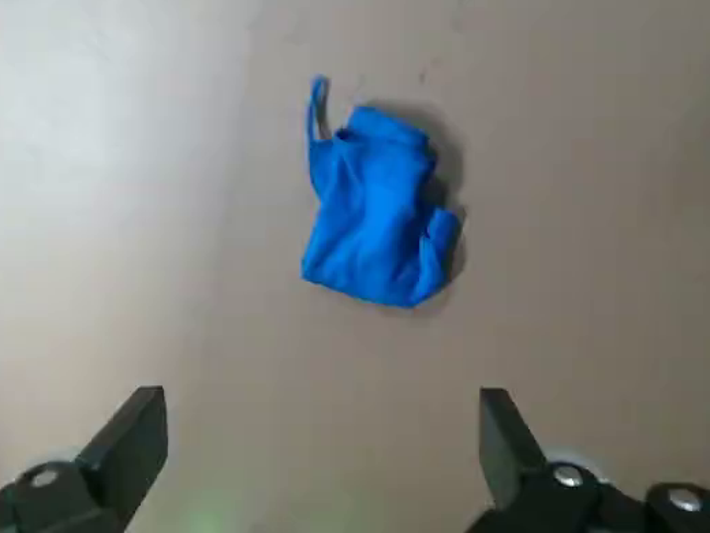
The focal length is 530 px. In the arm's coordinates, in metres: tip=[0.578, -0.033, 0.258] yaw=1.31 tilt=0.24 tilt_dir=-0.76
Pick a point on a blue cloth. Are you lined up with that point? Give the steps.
Blue cloth: at (378, 245)
Spot straight below the gripper: (382, 180)
Offset right in the image: about -0.002 m
Offset up in the image: about -0.048 m
Image right, in the arm's axes = (cos(yaw), sin(yaw)) = (cos(1.31), sin(1.31)) = (0.258, 0.966)
Image up, in the arm's axes = (-sin(yaw), cos(yaw)) = (-0.966, 0.258)
Move = offset right * image right + offset up * image up = -0.002 * (0.258, 0.966) + (-0.048) * (-0.966, 0.258) = (0.046, -0.014) m
Goal = tip + move = (0.578, -0.033) + (0.046, -0.014) = (0.624, -0.047) m
Length of the move = sqrt(0.046^2 + (-0.014)^2) = 0.048 m
Lined up (within 0.02 m)? 0.048 >= 0.02, so no
